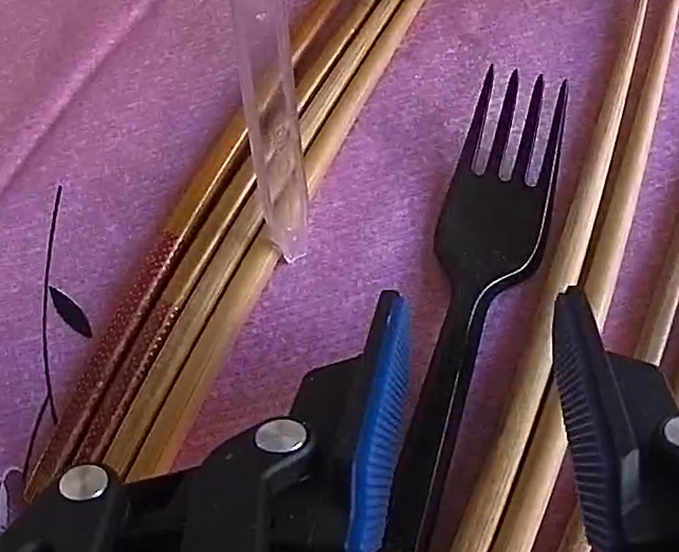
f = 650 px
**Question:** What is the distance between pixel (550, 34) and the black plastic fork seen at (469, 284), measured point to point in centimeters?
**Answer:** 8.0

**Question:** How far off is the black plastic fork seen at (469, 284) from whoever took this picture in centimeters?
**Answer:** 14.4

**Question:** For this image, determine the depth of pixel (195, 339). (Unit: centimeters)
**Answer:** 15.3

**Question:** Range to pixel (10, 313) in centimeters?
**Answer:** 16.9

**Question:** In terms of depth, which comes first from the camera: pixel (206, 233) or pixel (438, 348)?
**Answer:** pixel (438, 348)

**Question:** Which is farther out, pixel (375, 394) or pixel (550, 34)?
**Answer:** pixel (550, 34)

**Question:** What's the depth to pixel (391, 540) in centimeters?
**Answer:** 13.0

**Question:** What distance separates pixel (438, 348) from pixel (206, 233) in centimeters?
**Answer:** 6.4

